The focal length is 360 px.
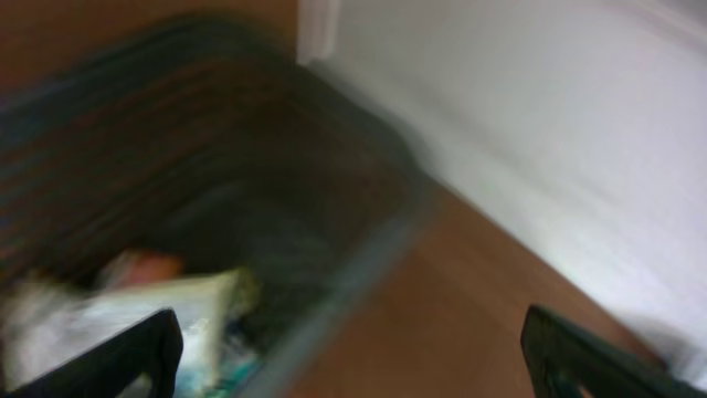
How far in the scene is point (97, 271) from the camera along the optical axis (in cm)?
43.6

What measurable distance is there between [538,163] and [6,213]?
2.038 feet

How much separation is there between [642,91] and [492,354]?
1.282 feet

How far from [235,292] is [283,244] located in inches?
4.78

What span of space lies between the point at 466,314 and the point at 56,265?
53.3 centimetres

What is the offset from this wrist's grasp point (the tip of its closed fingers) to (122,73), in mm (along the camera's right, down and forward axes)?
(-204, -145, 217)

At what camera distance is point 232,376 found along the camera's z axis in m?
0.389

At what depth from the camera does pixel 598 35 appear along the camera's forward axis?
0.397 metres

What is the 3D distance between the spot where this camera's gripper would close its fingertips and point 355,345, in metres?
0.432

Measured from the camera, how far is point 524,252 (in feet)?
2.071

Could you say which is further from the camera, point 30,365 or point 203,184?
point 203,184

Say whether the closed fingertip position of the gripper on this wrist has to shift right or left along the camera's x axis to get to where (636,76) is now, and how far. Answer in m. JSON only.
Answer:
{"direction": "right", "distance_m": 0.313}

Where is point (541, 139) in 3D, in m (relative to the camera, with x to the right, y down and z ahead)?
(0.265, -0.086, 0.507)

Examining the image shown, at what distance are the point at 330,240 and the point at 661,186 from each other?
42.8 centimetres

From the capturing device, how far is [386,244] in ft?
0.902

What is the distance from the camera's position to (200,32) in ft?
1.132

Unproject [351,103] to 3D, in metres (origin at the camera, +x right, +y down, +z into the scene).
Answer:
(-0.004, -0.093, 0.346)

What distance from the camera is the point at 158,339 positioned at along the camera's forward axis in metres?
0.086

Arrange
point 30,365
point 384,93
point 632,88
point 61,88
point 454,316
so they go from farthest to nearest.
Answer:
point 384,93
point 454,316
point 632,88
point 30,365
point 61,88

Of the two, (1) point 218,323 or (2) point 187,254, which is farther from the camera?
(2) point 187,254

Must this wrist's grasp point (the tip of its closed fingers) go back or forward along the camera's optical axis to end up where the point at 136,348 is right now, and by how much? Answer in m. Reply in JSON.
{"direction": "back", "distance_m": 0.017}

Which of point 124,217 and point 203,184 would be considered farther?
point 203,184

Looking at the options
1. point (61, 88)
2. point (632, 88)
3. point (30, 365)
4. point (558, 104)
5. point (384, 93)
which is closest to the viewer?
point (61, 88)

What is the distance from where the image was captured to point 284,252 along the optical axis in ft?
1.659

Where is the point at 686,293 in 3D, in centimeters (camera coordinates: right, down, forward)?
(45.4, 12.8, 48.7)

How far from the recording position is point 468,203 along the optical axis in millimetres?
663

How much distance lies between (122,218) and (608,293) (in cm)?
71.3
